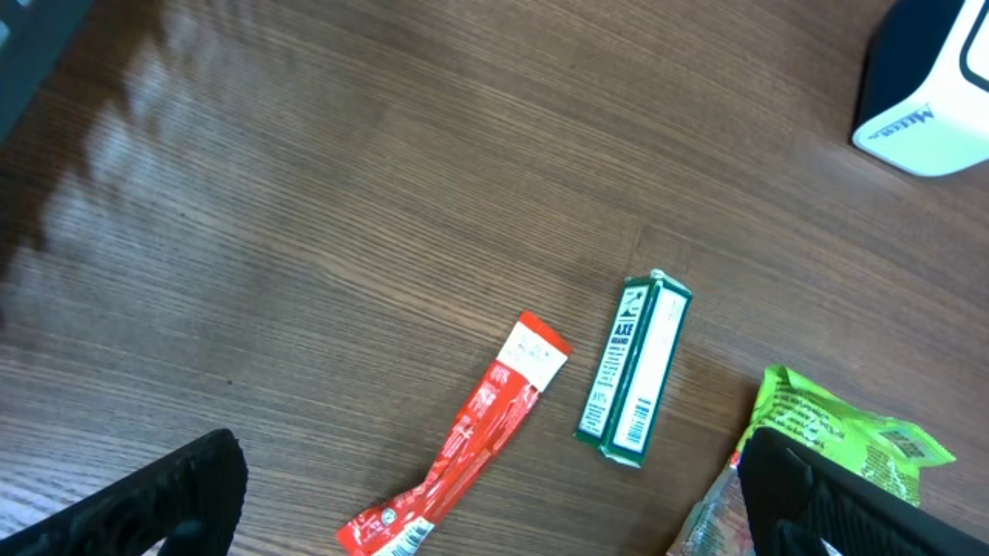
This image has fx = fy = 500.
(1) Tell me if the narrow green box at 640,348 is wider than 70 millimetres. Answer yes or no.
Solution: no
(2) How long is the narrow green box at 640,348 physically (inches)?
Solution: 3.9 inches
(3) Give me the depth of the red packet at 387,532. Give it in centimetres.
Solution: 23.8 centimetres
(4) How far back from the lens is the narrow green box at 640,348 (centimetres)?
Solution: 26.0 centimetres
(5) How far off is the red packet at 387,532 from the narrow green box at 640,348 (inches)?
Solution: 6.1 inches
